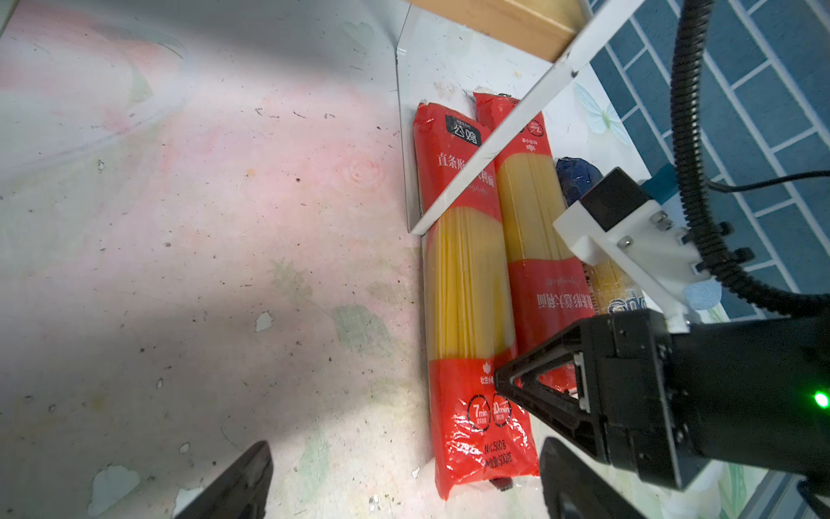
How far is the red-ended bag @ (x=482, y=440) displaced sideways from the gripper fingers?
Right: 48 mm
distance camera the red-ended bag @ (x=482, y=440)
184 mm
